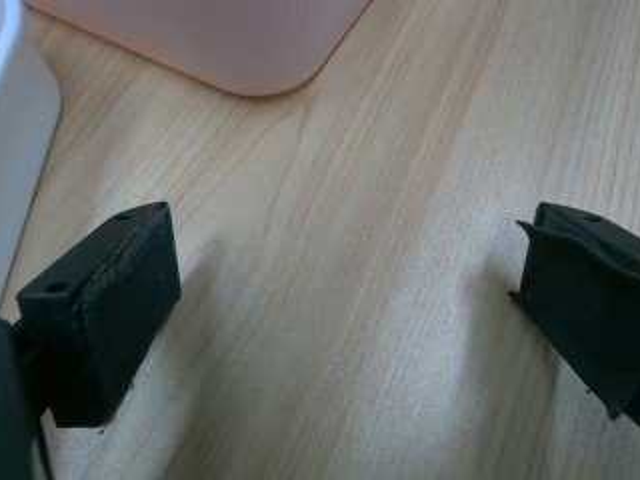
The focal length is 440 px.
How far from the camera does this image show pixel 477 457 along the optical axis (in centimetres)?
8.9

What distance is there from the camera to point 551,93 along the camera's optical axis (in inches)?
5.04

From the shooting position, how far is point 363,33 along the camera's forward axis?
0.447 ft

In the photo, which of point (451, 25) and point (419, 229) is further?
point (451, 25)

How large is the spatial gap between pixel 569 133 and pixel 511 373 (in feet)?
0.234

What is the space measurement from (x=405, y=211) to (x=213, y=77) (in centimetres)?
6.5

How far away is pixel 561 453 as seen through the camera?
9.0cm

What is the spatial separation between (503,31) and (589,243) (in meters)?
0.093

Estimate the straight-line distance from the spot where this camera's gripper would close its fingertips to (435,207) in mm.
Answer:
26

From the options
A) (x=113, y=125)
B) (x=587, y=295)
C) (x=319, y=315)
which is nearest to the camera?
(x=587, y=295)

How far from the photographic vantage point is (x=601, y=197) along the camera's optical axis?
0.375ft

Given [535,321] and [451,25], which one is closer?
[535,321]

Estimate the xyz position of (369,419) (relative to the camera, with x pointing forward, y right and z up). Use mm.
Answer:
(92, 10, -38)

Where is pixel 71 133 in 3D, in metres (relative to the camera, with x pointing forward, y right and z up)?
(0.120, -0.069, 0.030)

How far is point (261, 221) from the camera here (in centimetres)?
11.0

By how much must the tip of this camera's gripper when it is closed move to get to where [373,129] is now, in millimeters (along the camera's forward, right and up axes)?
(14, 10, 27)

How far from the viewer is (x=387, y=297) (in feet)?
0.336

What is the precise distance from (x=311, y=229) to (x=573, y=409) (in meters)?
0.071

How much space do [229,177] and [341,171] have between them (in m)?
0.030

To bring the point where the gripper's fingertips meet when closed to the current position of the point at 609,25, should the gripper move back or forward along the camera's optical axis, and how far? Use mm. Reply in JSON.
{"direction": "forward", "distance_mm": 32}

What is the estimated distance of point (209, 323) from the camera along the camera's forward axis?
0.325 ft

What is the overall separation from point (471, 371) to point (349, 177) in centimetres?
5.6

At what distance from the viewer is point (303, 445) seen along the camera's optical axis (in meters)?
0.090

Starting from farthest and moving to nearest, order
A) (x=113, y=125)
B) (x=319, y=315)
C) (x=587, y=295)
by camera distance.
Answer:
(x=113, y=125)
(x=319, y=315)
(x=587, y=295)

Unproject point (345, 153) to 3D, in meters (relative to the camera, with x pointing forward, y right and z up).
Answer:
(0.118, 0.007, 0.024)

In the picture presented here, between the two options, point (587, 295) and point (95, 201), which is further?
point (95, 201)

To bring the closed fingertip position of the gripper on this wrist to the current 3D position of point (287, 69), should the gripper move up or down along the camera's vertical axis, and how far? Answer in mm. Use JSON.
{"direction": "up", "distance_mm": 42}
